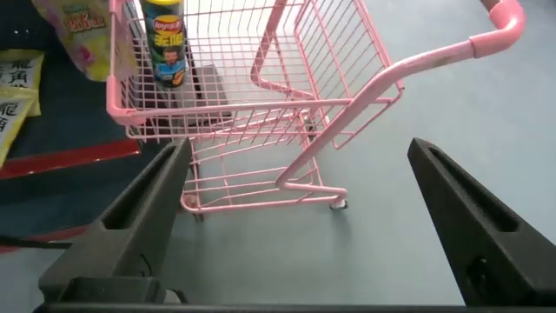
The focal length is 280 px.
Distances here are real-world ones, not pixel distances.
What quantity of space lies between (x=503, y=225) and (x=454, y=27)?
209.2 centimetres

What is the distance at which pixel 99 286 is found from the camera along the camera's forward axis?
0.061 meters

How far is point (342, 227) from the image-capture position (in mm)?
1142

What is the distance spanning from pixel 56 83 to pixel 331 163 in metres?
0.969

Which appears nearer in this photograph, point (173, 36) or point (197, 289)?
point (173, 36)

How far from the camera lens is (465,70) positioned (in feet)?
5.125

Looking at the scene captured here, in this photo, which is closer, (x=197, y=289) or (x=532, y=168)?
(x=197, y=289)

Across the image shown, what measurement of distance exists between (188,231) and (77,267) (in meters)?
1.078

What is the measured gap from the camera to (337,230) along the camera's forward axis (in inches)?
44.62

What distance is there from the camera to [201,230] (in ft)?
3.538

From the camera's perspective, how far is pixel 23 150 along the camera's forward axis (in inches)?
23.99

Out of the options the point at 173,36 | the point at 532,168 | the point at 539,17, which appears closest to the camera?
the point at 173,36

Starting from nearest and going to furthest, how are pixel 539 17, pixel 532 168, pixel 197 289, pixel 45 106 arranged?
pixel 45 106
pixel 197 289
pixel 532 168
pixel 539 17

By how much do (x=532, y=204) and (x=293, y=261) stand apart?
3.661 feet

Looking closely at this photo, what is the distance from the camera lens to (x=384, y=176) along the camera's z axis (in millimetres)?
1249

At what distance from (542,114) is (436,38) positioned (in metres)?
0.678

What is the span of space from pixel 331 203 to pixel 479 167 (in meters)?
0.776

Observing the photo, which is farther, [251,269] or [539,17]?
[539,17]

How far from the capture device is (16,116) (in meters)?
0.615

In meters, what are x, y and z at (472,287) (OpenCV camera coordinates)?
(0.055, 0.036, 0.080)

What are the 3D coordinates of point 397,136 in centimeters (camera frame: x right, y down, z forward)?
(56.5, -10.1, 134.5)

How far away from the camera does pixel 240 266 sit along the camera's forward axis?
1048mm

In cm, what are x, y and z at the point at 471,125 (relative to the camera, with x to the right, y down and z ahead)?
(96.7, -16.0, 142.2)
